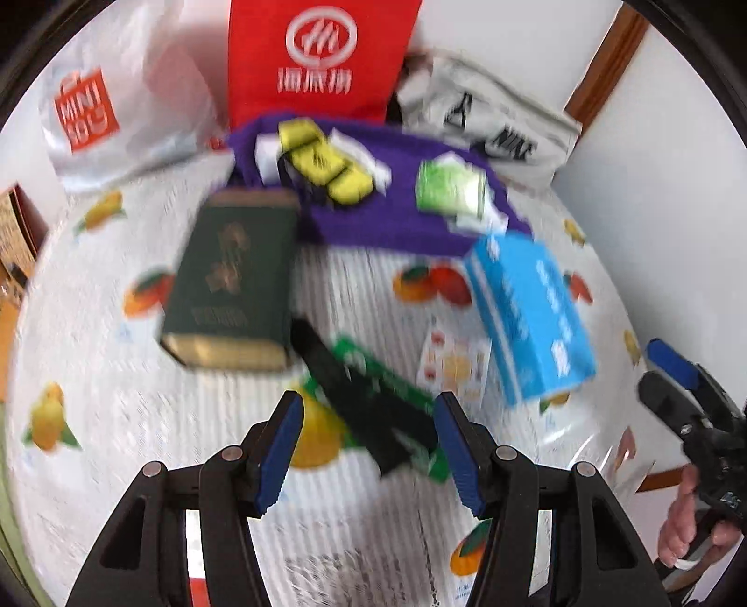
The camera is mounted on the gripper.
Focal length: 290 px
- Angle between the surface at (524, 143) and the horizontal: 70 degrees
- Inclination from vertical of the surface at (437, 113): 22 degrees
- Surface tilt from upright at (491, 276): 3 degrees
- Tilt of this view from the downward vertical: 34 degrees
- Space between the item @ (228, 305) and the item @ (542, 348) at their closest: 0.16 m
